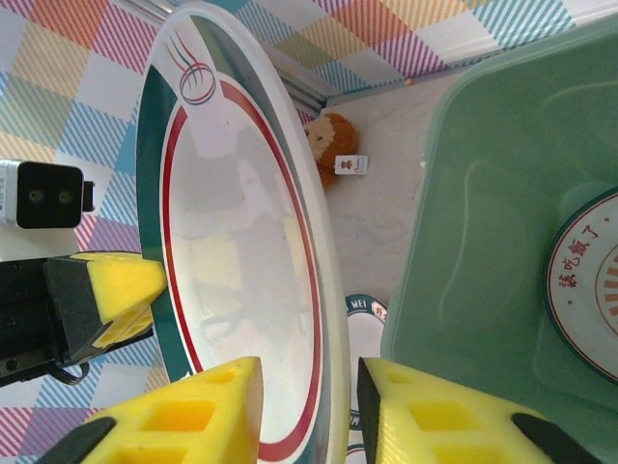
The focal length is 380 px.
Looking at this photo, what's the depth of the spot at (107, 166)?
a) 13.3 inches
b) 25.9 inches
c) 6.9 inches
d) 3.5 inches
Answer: b
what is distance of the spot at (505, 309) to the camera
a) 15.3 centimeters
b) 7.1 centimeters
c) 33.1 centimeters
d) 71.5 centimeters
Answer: c
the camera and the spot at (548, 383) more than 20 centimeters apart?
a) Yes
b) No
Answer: a
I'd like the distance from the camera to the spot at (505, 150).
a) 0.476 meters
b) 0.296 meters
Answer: b
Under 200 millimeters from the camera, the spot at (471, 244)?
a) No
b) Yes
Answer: a
